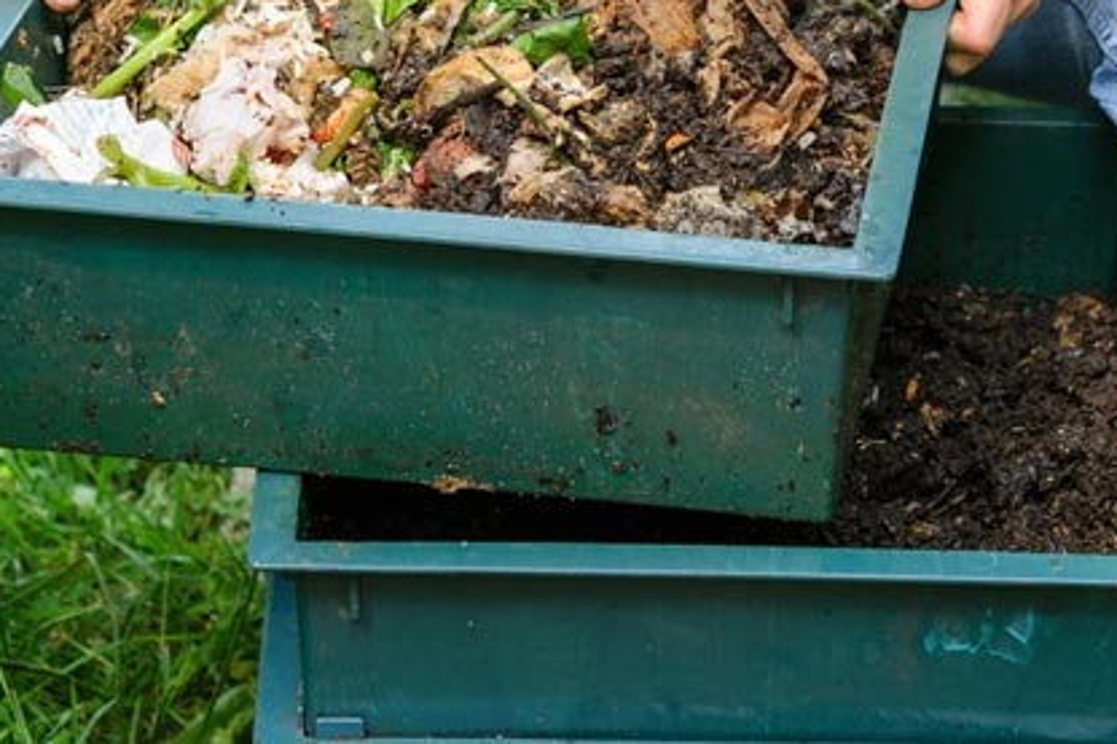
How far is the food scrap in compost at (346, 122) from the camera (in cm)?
179.3
